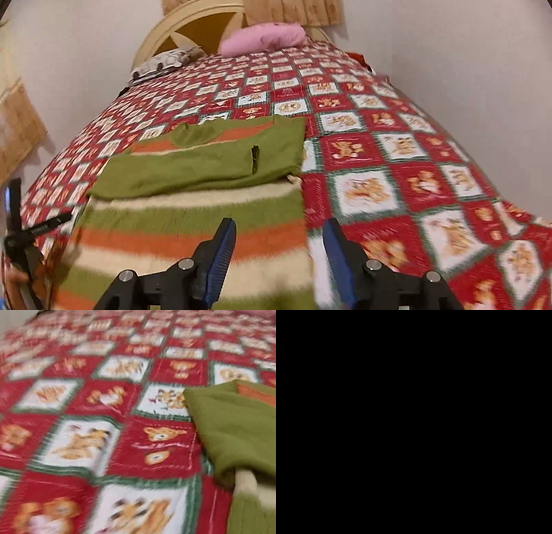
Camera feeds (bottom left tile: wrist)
Q1. Is the camera more than 0.09 meters away from point (171, 517)? Return a boolean.
A1. True

Q2. Is the camera more than 0.3 meters away from point (123, 347)? Return a boolean.
A2. True

Q3. Is the camera more than 0.3 meters away from point (264, 383)? Return a boolean.
A3. True

Q4. Is the camera more than 0.3 meters away from point (124, 378)? Return a boolean.
A4. True

Q5. Is the camera more than 2 meters away from point (50, 317)? Return a boolean.
A5. False

Q6. Is the camera more than 0.2 meters away from point (145, 411)? Return a boolean.
A6. True

Q7. Depth to point (215, 312), please. Use metres.
A7. 0.996 meters.

Q8. Determine the distance from point (171, 517) to point (264, 383). Use metres.
A8. 0.302 meters.

